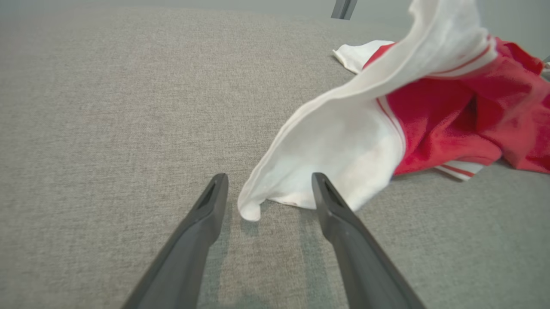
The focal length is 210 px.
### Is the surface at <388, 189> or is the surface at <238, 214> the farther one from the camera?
The surface at <388, 189>, I'd say.

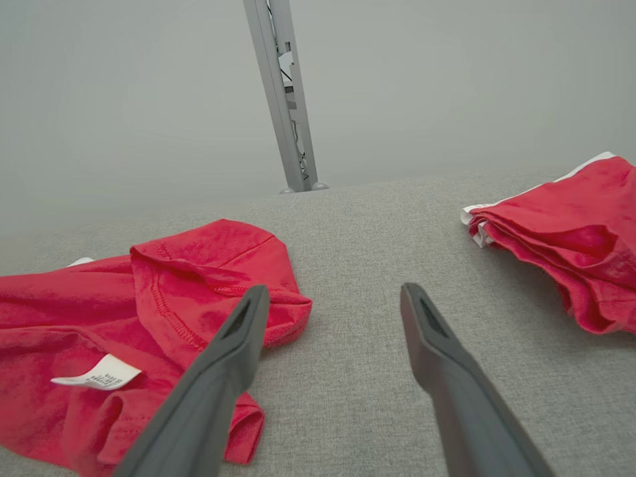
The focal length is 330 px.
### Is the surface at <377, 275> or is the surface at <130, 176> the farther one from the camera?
The surface at <130, 176>, I'd say.

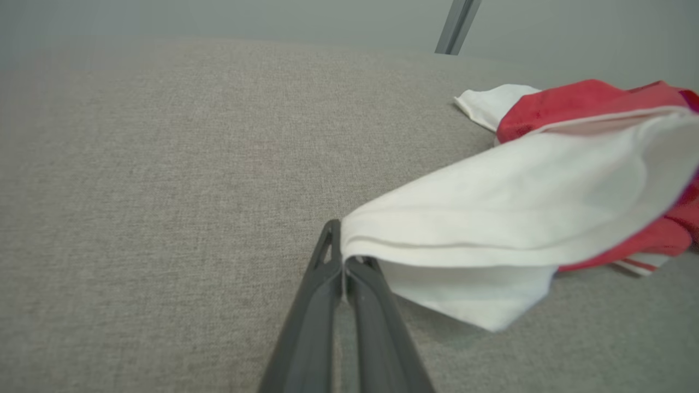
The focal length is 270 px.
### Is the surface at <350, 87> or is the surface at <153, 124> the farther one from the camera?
The surface at <350, 87>, I'd say.

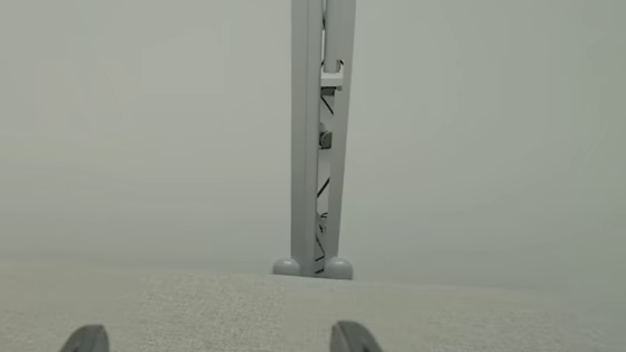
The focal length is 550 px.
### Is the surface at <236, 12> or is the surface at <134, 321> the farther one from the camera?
The surface at <236, 12>, I'd say.

